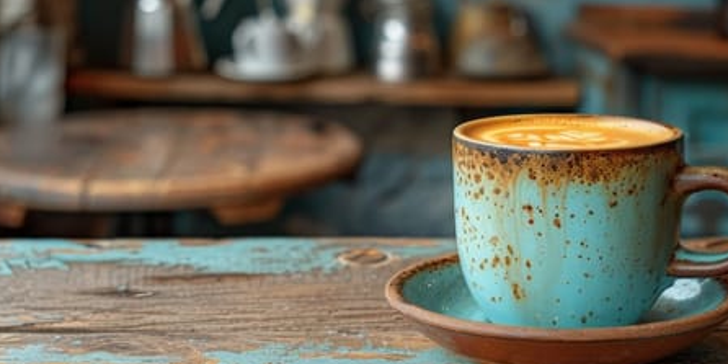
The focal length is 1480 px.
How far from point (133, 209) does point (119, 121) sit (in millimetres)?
685

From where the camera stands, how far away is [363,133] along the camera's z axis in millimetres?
3905

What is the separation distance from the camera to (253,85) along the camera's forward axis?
11.2 feet

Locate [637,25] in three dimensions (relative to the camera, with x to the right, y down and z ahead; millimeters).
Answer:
(677, -388, 3713)

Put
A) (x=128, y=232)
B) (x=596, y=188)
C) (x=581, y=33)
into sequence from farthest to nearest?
(x=581, y=33)
(x=128, y=232)
(x=596, y=188)

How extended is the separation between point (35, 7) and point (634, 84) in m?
1.27

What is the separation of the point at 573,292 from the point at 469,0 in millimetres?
3103

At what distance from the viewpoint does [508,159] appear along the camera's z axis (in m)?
0.73

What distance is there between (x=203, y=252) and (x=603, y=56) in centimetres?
240

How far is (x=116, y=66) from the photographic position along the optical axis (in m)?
3.76

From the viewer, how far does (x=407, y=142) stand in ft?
12.8

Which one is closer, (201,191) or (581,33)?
(201,191)

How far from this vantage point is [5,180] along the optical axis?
2301 millimetres

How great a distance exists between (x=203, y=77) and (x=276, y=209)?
1.18m

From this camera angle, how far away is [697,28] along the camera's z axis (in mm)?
3574

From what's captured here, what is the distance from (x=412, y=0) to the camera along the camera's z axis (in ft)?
12.0

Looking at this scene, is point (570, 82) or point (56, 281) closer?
point (56, 281)

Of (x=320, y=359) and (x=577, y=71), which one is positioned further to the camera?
(x=577, y=71)

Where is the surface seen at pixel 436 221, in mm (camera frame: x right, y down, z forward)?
(192, 104, 3922)

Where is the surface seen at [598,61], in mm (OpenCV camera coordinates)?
(531, -274, 3390)

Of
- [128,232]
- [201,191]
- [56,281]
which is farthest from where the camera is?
[128,232]

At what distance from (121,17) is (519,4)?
1.03 metres

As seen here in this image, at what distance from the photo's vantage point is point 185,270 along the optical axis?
97cm
